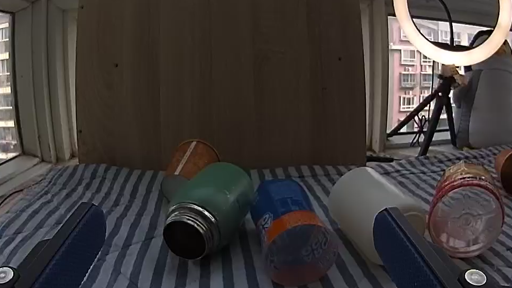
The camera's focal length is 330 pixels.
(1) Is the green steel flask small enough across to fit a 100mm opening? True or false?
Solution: True.
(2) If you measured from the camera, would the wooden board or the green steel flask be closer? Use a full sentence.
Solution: From the camera's viewpoint, the closer of the wooden board and the green steel flask is the green steel flask.
